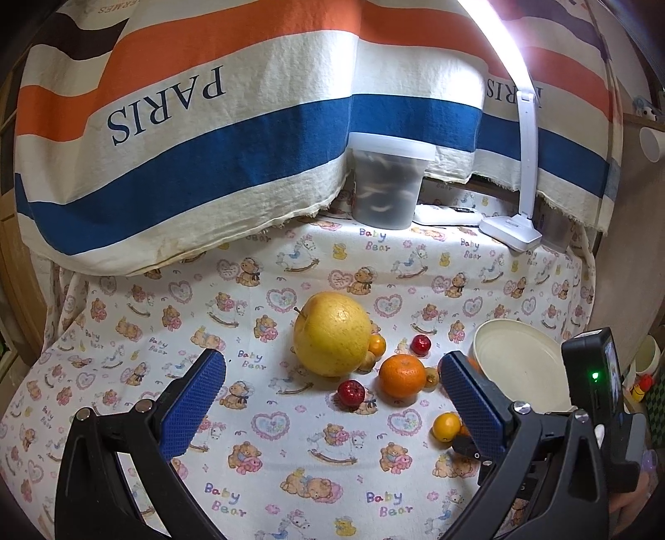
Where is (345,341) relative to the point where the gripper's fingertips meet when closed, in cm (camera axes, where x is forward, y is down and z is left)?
(10.1, 2.5, -1.3)

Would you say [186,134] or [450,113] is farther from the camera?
[450,113]

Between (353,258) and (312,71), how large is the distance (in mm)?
203

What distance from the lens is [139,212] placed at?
0.631 feet

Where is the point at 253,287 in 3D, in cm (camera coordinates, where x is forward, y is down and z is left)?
(29.3, 1.2, 9.2)

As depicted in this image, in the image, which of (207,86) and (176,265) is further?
(176,265)

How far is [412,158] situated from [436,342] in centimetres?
24.1

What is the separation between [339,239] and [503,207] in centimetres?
34.4

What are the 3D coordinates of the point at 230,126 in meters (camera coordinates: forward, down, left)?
(0.187, -0.135, 0.090)

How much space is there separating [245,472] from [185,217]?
0.236 metres

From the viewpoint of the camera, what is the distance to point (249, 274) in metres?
0.287

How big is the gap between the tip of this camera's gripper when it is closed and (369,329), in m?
0.128

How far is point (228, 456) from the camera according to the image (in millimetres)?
170

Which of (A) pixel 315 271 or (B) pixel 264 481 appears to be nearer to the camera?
(B) pixel 264 481

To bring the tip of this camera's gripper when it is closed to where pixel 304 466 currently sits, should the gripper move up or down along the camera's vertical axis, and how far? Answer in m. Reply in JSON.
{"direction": "down", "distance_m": 0.127}

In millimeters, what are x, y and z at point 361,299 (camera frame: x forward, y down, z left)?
(310, 27, -37)

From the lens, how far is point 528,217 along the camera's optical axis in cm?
33.3

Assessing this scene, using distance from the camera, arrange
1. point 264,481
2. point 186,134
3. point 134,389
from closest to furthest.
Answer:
point 264,481, point 186,134, point 134,389

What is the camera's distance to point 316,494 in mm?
150

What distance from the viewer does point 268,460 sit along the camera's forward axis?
174 mm

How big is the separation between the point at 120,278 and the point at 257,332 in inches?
8.40

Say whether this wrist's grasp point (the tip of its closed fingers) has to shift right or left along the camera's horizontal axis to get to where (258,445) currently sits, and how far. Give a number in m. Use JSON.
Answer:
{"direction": "left", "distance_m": 0.064}

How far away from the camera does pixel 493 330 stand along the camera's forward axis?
33.6 centimetres

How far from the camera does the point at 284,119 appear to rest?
0.194 meters

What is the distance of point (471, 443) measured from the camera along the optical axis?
16.0 cm

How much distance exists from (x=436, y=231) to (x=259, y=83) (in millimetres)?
262

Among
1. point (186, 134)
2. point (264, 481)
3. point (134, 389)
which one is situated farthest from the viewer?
point (134, 389)
